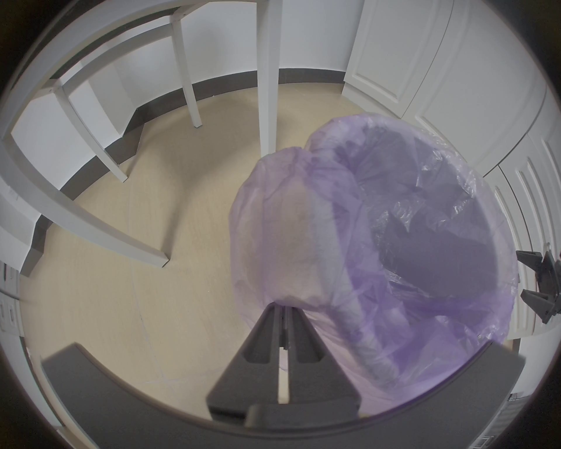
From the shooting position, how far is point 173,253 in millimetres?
282

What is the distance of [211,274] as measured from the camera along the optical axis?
0.893 feet

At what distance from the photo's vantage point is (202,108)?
529 millimetres

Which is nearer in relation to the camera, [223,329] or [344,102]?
[223,329]

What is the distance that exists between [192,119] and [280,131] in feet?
1.078

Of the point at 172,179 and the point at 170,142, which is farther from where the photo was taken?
the point at 170,142

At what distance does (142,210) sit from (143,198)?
42 mm

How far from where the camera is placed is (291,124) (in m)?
0.482

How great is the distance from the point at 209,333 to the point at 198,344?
33 millimetres

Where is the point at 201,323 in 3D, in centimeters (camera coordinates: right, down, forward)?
(-14.7, 18.3, 23.4)

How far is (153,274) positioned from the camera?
0.853 ft

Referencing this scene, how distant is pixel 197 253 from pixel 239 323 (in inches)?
6.35

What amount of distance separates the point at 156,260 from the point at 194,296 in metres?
0.103

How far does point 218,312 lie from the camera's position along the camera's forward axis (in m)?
0.245

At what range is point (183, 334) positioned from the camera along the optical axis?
0.221m

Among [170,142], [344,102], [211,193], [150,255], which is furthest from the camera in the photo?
[344,102]

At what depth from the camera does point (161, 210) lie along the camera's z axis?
1.046 feet

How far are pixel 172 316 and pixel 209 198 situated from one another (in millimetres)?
271

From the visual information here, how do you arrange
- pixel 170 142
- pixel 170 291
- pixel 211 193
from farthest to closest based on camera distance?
pixel 170 142
pixel 211 193
pixel 170 291

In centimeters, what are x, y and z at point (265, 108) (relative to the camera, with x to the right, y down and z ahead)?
(-2.4, -20.5, 22.5)

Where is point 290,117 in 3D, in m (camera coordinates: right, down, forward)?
(0.043, -0.417, 0.504)

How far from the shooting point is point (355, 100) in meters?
0.617

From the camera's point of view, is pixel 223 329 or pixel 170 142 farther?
pixel 170 142
